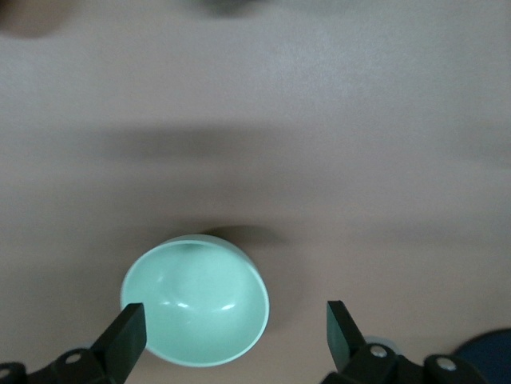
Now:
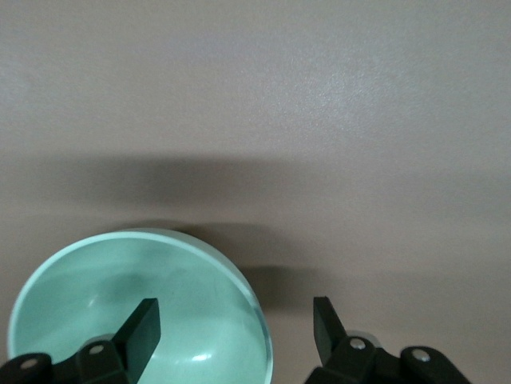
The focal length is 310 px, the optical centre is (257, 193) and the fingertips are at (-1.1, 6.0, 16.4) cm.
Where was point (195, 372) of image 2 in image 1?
[223, 316]
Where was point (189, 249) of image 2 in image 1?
[214, 246]
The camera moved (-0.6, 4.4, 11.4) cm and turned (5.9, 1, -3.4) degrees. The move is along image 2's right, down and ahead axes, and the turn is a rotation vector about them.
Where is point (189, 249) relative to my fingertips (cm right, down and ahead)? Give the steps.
Same point in image 1: (214, 246)
Lens distortion: small
Corrected for the turn = (214, 246) rotated by (-5.9, -1, 3.4) degrees = (203, 277)
Parallax in y = 277 - 249 = 28 px
Pixels from centre = 277 - 193 = 84 px
Depth = (focal length * move down - pixels from centre * move ahead) / parallax = (310 * 4.4 - 84 * 11.4) / 28 = (1364 - 957.6) / 28 = 406.4 / 28 = 14.5 cm
Right of the camera = (x - centre x) * depth / focal length = (189 - 257) * 14.5 / 310 = -3.2 cm
Down from the camera = (y - centre y) * depth / focal length = (249 - 193) * 14.5 / 310 = 2.6 cm
Offset = (right, down, depth) - fingertips = (-3.2, 2.6, 14.5) - (-1.1, 6.0, 16.4) = (-2.1, -3.4, -1.9) cm
Is that point where the fingertips would close? no
